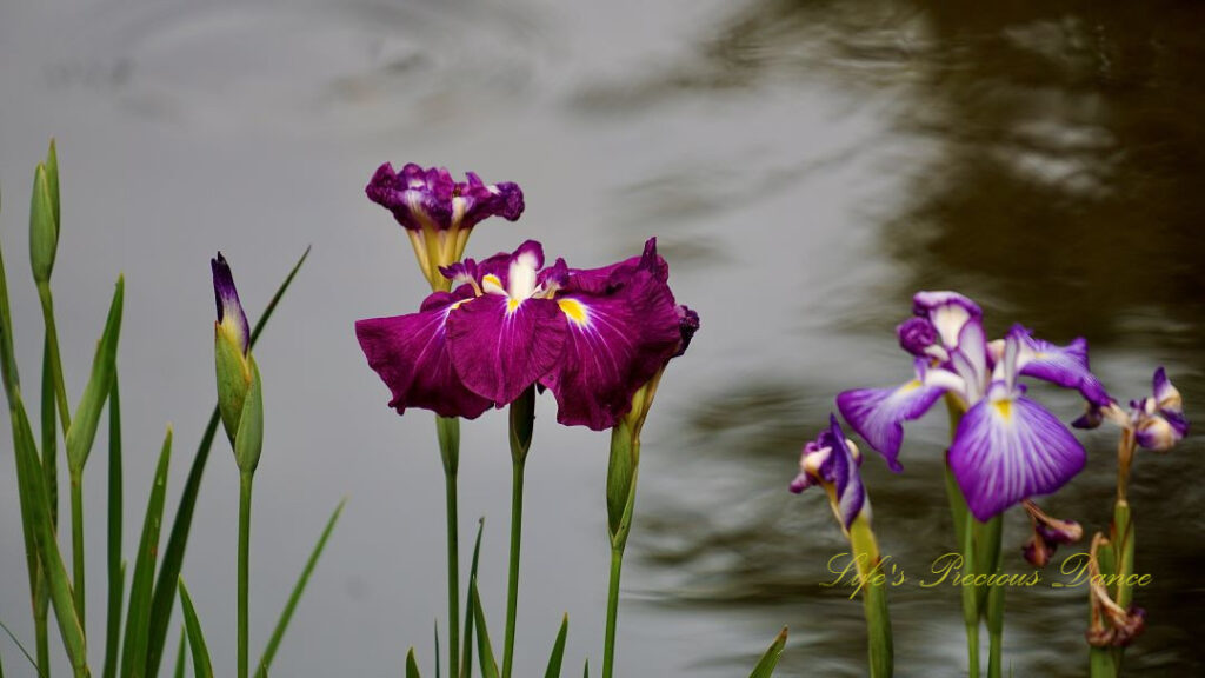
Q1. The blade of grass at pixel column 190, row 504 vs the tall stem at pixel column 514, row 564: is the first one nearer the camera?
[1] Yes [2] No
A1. [2]

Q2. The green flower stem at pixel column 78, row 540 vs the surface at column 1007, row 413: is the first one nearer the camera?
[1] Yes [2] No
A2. [2]

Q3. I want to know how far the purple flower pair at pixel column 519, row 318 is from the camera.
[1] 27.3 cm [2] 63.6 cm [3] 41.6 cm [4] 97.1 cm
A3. [4]

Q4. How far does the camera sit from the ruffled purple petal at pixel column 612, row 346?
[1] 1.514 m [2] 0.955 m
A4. [2]

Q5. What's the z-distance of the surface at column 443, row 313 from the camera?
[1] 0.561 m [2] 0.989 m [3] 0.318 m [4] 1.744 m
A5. [2]

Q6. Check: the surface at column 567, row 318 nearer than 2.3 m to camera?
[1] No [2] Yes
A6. [2]

